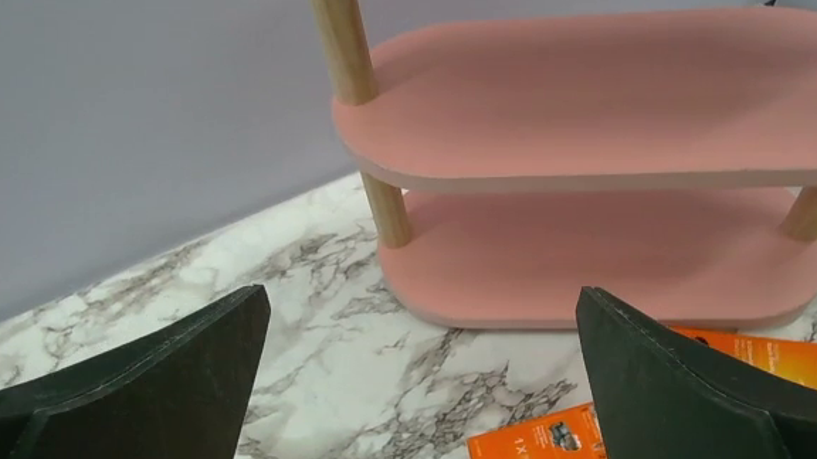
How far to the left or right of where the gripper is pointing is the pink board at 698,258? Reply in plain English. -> It comes to 8.9 inches to the right.
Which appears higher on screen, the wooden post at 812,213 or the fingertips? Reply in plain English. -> The wooden post at 812,213 is higher in the picture.
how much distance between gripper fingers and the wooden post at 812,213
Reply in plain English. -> 17.1 inches in a straight line.
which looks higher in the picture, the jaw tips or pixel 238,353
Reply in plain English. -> In the picture, the jaw tips appear higher than pixel 238,353.
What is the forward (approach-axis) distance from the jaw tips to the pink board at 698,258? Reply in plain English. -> 8.1 inches along the approach axis.
